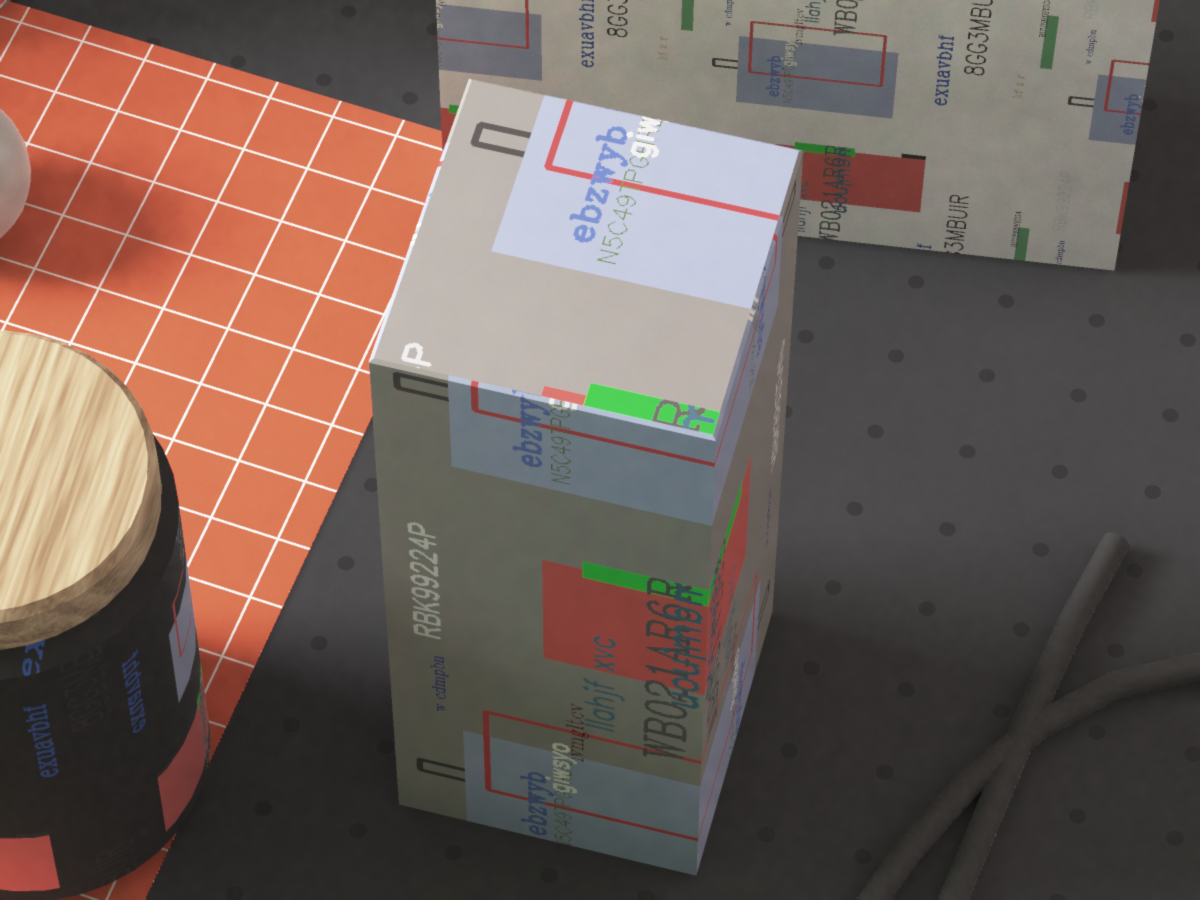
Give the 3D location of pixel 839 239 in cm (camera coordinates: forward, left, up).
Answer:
(120.6, -6.1, 5.4)

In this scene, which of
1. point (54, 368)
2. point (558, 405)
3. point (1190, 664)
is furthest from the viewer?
point (1190, 664)

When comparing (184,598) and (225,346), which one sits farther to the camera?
(225,346)

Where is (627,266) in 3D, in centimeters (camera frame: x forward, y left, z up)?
(97.1, -0.6, 3.8)

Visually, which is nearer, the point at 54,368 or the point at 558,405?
the point at 558,405

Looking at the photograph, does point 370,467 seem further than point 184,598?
Yes

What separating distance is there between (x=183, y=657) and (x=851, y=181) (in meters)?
0.230

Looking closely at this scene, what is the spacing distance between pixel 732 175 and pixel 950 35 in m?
0.162

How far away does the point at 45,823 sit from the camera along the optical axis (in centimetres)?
106.7

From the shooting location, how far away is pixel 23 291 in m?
1.198

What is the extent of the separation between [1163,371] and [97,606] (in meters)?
0.310

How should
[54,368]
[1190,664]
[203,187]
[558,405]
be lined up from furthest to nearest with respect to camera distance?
1. [203,187]
2. [1190,664]
3. [54,368]
4. [558,405]

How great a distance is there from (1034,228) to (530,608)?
0.745 ft

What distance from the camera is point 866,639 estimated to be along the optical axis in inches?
45.06

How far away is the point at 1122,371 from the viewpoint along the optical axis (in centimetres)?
118.7

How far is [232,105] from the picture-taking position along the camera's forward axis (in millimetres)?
1230

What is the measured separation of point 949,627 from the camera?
1.146 meters

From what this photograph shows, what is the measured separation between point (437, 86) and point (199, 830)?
226 millimetres

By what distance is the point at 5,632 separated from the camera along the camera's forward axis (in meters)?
1.001

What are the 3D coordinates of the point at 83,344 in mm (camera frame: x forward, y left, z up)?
(1190, 131, 27)

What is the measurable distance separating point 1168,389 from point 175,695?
27.6cm

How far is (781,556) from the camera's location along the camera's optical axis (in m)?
1.157

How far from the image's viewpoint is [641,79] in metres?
1.160
